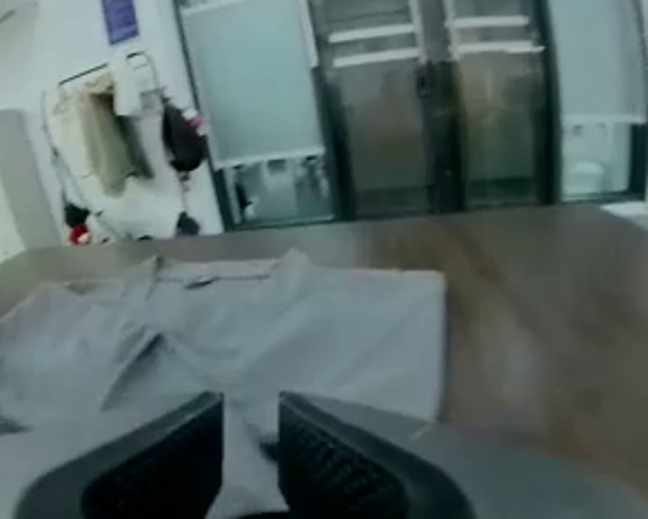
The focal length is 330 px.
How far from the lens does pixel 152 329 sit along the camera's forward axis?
0.882ft

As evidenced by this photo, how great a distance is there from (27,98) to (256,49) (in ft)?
6.48

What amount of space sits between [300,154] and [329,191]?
34.9 centimetres

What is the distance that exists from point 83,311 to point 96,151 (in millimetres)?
1827

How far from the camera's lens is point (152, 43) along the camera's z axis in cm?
174.3

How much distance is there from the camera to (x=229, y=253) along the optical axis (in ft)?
1.51

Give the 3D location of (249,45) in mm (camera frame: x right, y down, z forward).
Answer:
(-471, -1516, 2055)

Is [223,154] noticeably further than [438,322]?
Yes

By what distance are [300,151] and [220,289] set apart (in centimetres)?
218.0

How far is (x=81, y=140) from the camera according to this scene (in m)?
1.60

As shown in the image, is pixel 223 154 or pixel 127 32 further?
pixel 223 154

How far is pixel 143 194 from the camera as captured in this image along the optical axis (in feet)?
7.26

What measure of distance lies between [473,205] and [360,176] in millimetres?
863

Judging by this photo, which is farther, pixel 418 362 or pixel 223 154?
pixel 223 154

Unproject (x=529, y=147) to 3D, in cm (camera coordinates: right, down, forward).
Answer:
(148.6, -75.7, 222.4)

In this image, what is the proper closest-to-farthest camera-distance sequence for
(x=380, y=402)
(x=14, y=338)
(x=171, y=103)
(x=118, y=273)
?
(x=380, y=402), (x=14, y=338), (x=118, y=273), (x=171, y=103)

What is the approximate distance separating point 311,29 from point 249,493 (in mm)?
2414

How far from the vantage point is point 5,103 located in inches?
74.49

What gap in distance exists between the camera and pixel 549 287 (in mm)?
304

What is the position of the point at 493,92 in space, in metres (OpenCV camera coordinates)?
(1.195, -1.098, 2.088)

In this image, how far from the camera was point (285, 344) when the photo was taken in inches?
9.79

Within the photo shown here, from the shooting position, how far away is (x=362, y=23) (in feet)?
6.39

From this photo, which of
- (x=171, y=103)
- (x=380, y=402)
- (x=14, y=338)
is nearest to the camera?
(x=380, y=402)
